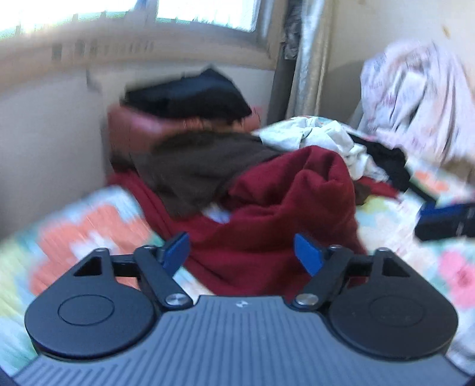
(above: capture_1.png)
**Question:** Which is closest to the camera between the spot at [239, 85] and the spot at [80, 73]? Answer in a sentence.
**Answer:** Looking at the spot at [239, 85] and the spot at [80, 73], the camera sits closer to the spot at [80, 73].

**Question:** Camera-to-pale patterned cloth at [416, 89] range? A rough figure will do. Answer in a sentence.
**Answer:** The distance from the camera to the pale patterned cloth at [416, 89] is 0.71 metres.

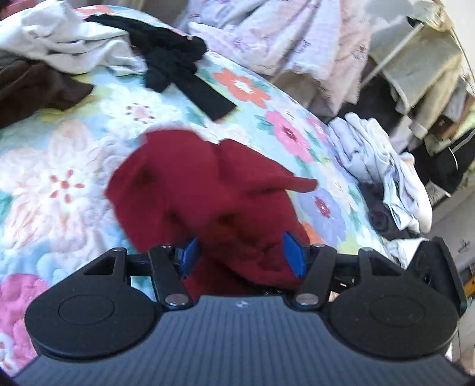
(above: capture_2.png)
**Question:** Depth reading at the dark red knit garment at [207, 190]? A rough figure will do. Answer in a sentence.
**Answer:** From the lens, the dark red knit garment at [207, 190] is about 0.16 metres away.

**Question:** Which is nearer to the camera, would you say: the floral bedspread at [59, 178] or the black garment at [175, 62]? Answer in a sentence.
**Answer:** In the comparison between the floral bedspread at [59, 178] and the black garment at [175, 62], the closer to the camera is the floral bedspread.

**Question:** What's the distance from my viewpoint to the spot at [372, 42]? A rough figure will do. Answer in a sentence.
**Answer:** The spot at [372, 42] has a depth from the camera of 0.99 metres.

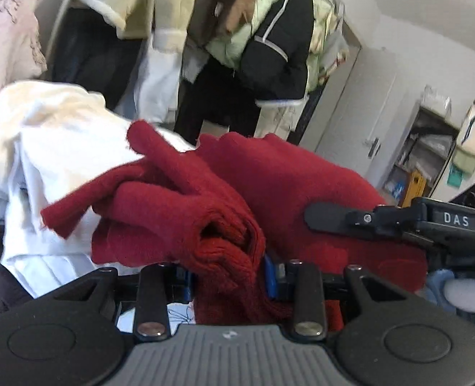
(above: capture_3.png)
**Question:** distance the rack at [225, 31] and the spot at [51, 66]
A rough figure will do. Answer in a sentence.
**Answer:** From the rack at [225, 31] to the spot at [51, 66] it is 0.62 metres.

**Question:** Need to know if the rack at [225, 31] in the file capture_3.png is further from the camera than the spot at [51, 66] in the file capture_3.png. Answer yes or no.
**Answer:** Yes

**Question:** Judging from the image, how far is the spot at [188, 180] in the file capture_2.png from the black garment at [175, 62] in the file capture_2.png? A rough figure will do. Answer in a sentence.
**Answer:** The direct distance between the spot at [188, 180] in the file capture_2.png and the black garment at [175, 62] in the file capture_2.png works out to 0.34 metres.

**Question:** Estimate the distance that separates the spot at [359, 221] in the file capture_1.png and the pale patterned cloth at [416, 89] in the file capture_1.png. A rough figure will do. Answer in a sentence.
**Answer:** The straight-line distance between the spot at [359, 221] in the file capture_1.png and the pale patterned cloth at [416, 89] in the file capture_1.png is 0.86 metres.

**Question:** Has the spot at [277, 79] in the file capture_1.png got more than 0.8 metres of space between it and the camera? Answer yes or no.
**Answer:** Yes

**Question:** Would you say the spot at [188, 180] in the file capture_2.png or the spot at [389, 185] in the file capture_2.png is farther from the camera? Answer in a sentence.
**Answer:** When the spot at [188, 180] in the file capture_2.png and the spot at [389, 185] in the file capture_2.png are compared by camera distance, the farther is the spot at [389, 185] in the file capture_2.png.

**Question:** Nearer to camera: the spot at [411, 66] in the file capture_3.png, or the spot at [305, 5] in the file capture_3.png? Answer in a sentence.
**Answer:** Of the spot at [411, 66] in the file capture_3.png and the spot at [305, 5] in the file capture_3.png, the shallower in depth is the spot at [305, 5] in the file capture_3.png.

